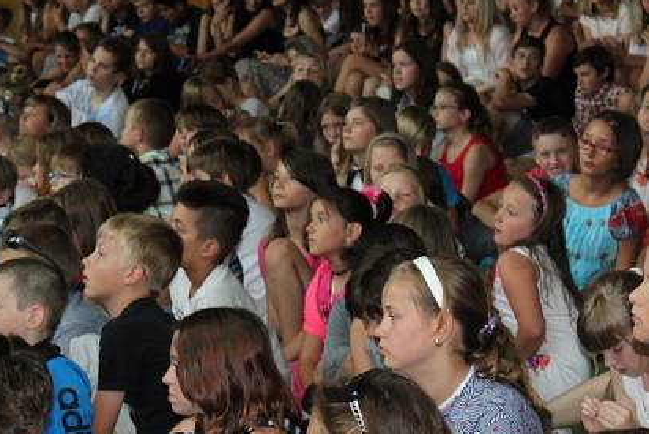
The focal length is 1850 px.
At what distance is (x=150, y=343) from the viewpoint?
5325 mm

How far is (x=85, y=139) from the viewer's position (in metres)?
8.35

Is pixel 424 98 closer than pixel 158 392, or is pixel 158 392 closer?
pixel 158 392

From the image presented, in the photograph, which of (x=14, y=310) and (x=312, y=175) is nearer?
(x=14, y=310)

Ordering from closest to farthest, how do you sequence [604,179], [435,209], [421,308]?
[421,308], [435,209], [604,179]

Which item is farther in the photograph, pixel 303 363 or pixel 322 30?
pixel 322 30

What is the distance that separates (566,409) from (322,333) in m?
0.86

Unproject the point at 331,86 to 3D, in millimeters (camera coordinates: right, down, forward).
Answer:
(47, -894, 12724)

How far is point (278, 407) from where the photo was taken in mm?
4354

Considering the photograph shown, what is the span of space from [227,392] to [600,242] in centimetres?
368

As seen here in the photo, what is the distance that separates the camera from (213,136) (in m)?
8.10

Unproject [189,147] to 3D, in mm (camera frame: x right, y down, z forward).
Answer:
(-603, -311, 8278)

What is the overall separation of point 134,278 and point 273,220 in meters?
2.30

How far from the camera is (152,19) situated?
15.2 m

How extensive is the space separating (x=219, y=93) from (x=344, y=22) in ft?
11.9

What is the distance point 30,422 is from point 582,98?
7441 mm

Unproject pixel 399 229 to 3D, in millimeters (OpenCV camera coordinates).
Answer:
(233, 40, 5792)

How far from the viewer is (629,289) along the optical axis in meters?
4.97

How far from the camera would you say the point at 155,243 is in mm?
5578

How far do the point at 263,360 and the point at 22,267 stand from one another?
3.53 ft

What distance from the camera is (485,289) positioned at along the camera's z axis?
4377 millimetres

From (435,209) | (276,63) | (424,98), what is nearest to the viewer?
(435,209)

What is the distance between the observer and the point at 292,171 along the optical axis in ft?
23.4
